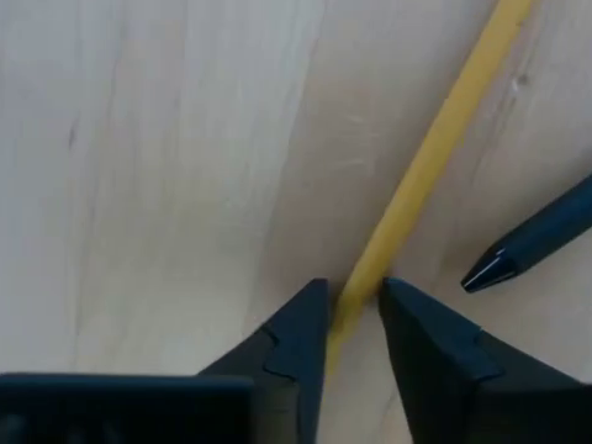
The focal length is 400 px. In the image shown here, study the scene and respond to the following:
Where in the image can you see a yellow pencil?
(439,136)

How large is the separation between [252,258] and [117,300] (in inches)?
1.53

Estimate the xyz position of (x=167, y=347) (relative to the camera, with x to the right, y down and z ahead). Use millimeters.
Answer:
(-35, 34, 109)

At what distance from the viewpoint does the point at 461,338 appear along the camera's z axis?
0.07 metres

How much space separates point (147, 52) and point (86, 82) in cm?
1.6

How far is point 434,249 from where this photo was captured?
0.318 feet

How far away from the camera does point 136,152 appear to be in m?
0.10

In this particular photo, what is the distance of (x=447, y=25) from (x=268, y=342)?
0.07 m

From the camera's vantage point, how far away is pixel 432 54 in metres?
0.09

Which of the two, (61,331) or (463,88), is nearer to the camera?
(463,88)

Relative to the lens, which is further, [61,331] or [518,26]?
[61,331]

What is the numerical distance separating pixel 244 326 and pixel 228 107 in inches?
2.19

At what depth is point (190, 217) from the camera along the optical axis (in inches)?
3.95

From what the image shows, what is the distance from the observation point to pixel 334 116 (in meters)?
0.09

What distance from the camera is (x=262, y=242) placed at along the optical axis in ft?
0.33

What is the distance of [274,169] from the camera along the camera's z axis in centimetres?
9.6

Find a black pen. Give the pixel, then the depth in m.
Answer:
[587,202], 0.087 m

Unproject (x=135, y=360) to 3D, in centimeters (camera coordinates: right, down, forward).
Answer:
(-4.5, 3.8, 11.1)
